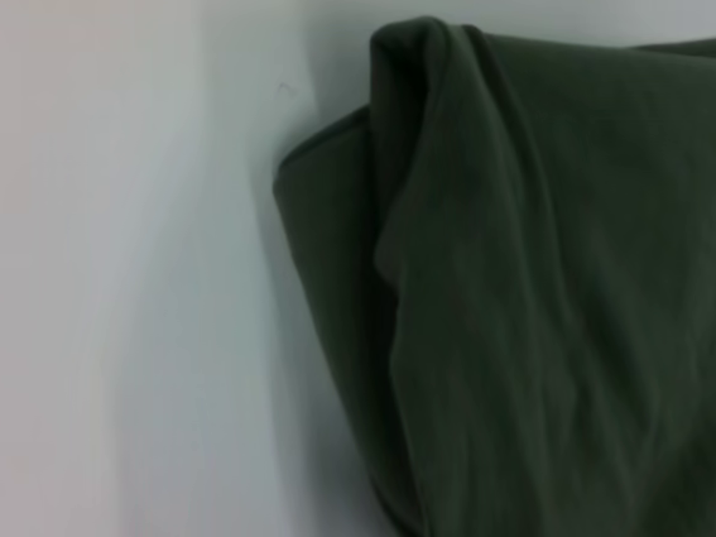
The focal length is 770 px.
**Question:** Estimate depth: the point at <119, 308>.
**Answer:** The camera is 17.0 centimeters from the point at <119, 308>.

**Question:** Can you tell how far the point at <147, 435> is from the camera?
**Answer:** The camera is 17.0 centimeters from the point at <147, 435>.

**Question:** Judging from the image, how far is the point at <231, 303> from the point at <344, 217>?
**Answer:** Roughly 3.5 centimeters in a straight line.

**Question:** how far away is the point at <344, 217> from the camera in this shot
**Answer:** Looks like 18.9 centimeters.

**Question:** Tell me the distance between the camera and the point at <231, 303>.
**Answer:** Somewhere near 18.2 centimeters.

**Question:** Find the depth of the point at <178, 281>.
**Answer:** The point at <178, 281> sits about 17.7 centimeters away.

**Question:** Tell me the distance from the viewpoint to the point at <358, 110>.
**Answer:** Its depth is about 20.2 centimeters.

